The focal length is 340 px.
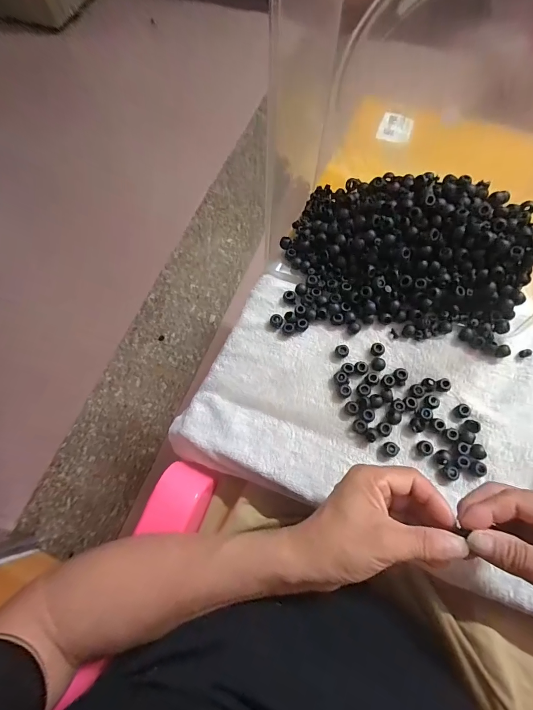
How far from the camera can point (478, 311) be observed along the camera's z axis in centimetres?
37.6

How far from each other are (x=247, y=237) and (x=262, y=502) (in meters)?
0.895

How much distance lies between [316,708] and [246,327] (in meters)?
0.385

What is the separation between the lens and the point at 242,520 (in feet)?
1.224

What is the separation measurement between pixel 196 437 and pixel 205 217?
3.128ft

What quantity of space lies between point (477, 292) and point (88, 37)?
1181 mm

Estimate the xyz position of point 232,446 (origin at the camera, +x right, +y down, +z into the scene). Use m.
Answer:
(-0.037, 0.099, 0.362)

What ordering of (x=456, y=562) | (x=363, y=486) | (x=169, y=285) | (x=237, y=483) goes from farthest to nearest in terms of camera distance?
(x=169, y=285) > (x=237, y=483) > (x=456, y=562) > (x=363, y=486)

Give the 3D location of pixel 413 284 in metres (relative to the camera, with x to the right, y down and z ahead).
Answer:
(0.167, -0.081, 0.382)

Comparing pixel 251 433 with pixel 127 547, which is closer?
pixel 127 547

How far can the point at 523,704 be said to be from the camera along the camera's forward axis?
0.318m

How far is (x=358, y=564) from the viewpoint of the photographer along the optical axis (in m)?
0.239

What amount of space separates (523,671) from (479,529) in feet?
0.703

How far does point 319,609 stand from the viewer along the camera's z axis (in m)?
0.356

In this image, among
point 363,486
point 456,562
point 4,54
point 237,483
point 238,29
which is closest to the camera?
point 363,486

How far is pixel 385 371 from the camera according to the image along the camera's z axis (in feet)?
1.250

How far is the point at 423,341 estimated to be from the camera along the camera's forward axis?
1.288ft

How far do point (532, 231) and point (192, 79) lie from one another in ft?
4.233

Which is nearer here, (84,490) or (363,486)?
(363,486)

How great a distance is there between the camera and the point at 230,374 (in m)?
0.395

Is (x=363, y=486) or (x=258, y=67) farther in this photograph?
(x=258, y=67)

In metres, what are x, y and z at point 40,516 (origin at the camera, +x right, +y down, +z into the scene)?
(-0.547, 0.390, 0.812)

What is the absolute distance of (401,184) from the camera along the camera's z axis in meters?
0.403
